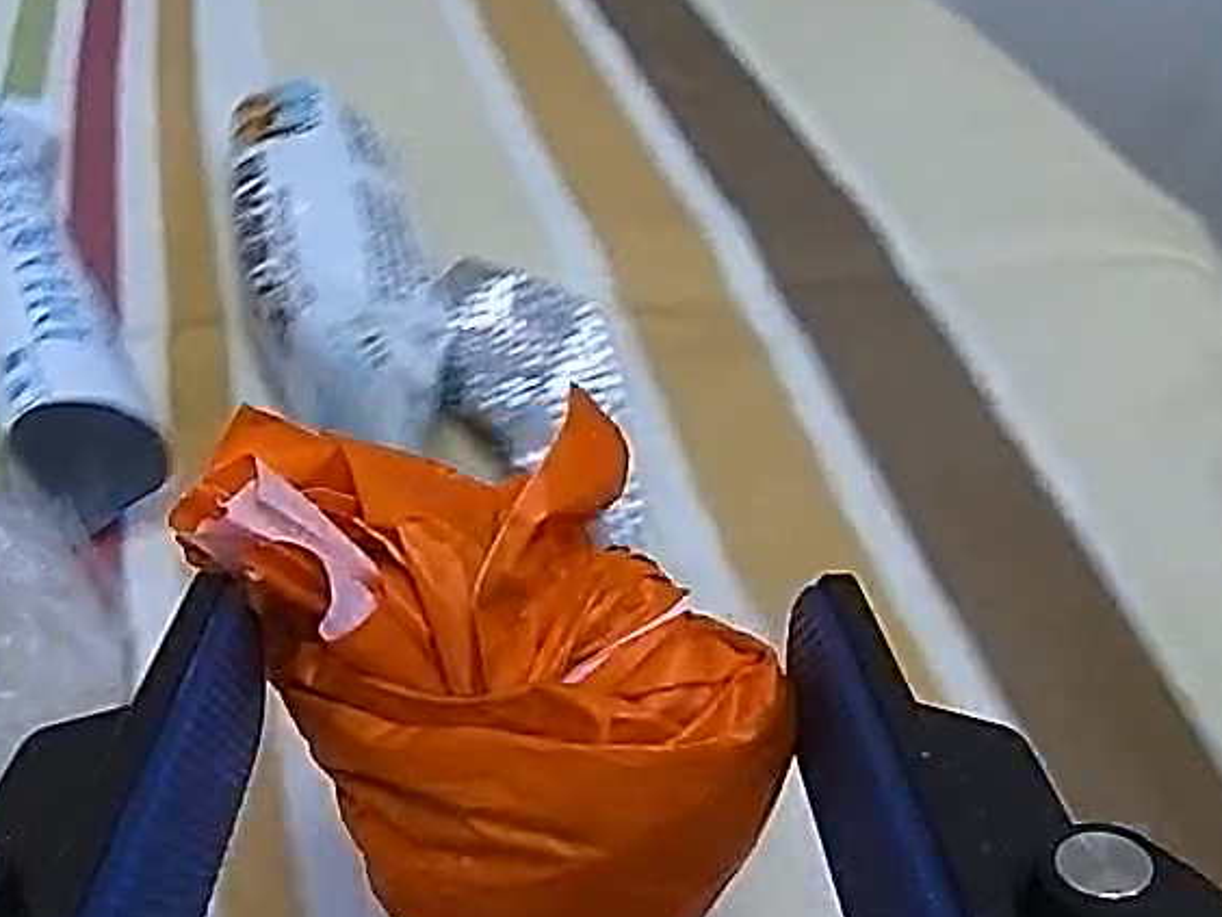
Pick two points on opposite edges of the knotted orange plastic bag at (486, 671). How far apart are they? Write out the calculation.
True span ≈ 3.4 cm
Edge pixels: (318, 766), (664, 572)
Apparent span = sqrt((664 - 318)^2 + (766 - 572)^2) = 397 px
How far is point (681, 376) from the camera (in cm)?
24.6
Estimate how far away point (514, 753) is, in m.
0.101
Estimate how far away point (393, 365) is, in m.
0.209
